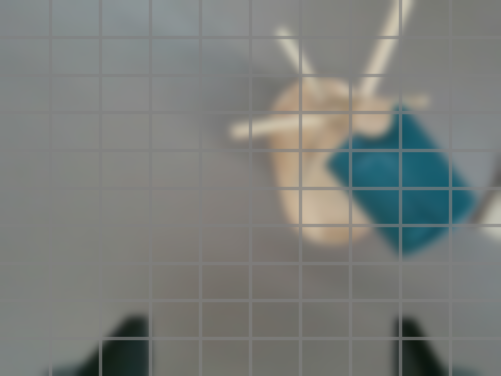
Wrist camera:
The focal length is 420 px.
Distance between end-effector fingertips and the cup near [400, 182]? 160 millimeters
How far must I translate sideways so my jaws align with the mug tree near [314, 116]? right by 22 millimeters
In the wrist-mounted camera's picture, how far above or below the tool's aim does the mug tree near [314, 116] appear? up by 98 millimeters
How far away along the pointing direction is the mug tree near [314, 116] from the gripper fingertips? 133 millimeters
